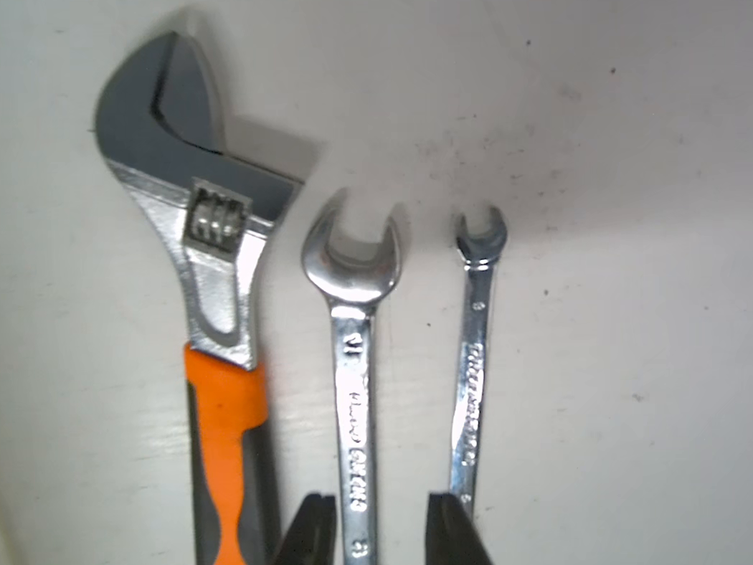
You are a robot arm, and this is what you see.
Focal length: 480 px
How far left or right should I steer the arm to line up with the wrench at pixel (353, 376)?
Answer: 6 millimetres to the left
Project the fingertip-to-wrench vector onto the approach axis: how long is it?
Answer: 56 millimetres
